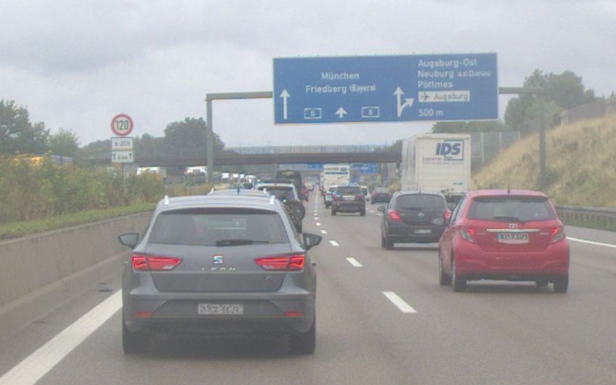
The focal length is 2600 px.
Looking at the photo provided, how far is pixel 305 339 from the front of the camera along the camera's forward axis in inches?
830

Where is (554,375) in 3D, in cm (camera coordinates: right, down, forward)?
(198, 146, 2088)

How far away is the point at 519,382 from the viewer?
1995cm

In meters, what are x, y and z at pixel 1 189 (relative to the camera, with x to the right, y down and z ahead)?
(-4.64, -0.05, 39.21)

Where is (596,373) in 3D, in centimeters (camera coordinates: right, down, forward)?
(235, 146, 2112)

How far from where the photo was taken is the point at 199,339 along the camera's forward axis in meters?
21.2

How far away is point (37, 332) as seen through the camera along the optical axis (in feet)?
84.9

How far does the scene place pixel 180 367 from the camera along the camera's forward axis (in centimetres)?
2152

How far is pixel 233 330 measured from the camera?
21172 mm

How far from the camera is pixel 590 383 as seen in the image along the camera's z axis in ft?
65.7

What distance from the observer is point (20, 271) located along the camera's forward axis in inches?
1012

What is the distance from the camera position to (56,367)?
21.4 meters
